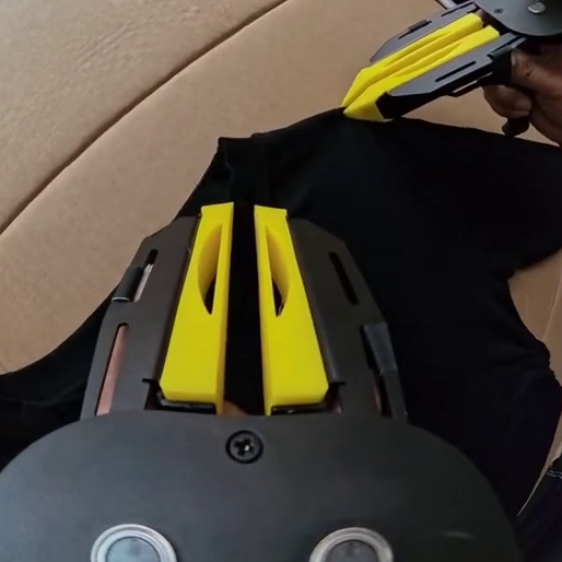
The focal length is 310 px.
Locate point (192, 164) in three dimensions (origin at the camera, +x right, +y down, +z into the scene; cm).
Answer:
(-7.3, -9.7, 23.9)

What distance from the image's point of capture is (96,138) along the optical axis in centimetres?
21.1

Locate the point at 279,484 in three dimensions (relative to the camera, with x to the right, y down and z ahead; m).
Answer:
(0.001, 0.038, 0.052)

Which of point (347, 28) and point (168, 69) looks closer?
point (168, 69)

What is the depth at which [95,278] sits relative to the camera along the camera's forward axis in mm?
213

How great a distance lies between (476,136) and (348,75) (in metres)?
0.199

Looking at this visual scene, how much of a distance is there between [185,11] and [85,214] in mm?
244

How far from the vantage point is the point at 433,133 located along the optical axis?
1.029ft

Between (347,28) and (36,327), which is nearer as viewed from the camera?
(36,327)

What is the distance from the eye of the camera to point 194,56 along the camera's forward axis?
9.38 inches

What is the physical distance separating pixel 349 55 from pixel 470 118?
0.669 ft

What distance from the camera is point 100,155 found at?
0.211 metres

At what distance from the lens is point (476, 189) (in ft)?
1.073

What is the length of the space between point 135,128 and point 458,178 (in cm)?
35.0

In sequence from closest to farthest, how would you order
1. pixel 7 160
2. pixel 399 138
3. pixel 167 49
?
pixel 7 160
pixel 167 49
pixel 399 138

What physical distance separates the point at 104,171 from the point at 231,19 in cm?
22.2

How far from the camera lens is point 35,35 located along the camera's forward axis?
17.5 cm

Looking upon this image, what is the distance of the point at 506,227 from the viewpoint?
339mm

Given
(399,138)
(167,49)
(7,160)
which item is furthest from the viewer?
(399,138)

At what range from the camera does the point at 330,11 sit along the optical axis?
0.969 feet

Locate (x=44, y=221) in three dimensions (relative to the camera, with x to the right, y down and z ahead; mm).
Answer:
(-189, -39, 197)

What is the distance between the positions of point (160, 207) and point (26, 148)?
0.445 ft

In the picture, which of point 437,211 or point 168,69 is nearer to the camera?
point 168,69
